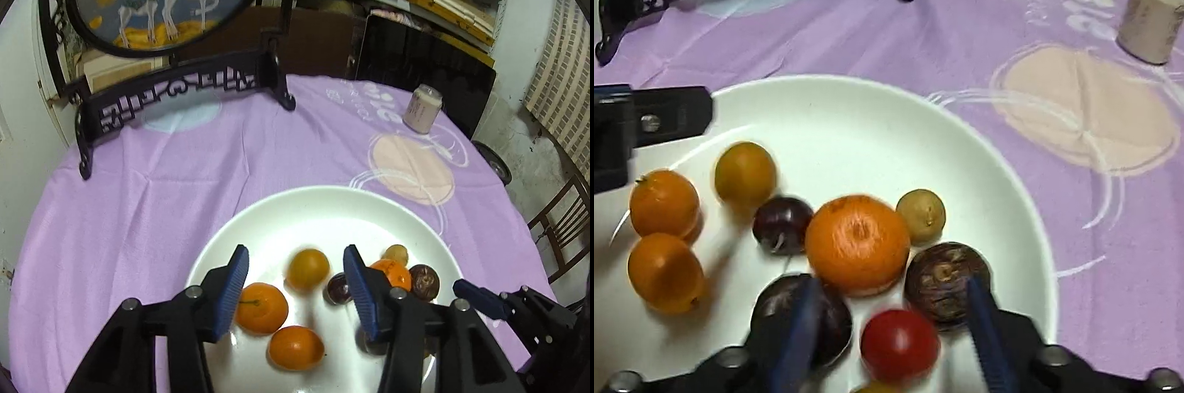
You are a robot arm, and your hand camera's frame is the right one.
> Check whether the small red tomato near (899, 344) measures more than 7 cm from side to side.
no
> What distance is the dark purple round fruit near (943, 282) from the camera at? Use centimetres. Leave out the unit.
15.4
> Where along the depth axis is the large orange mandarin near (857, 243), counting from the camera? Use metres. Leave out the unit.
0.156
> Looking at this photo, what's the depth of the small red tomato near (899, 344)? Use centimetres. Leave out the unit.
13.2
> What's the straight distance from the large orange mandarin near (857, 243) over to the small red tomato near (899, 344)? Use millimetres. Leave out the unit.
45
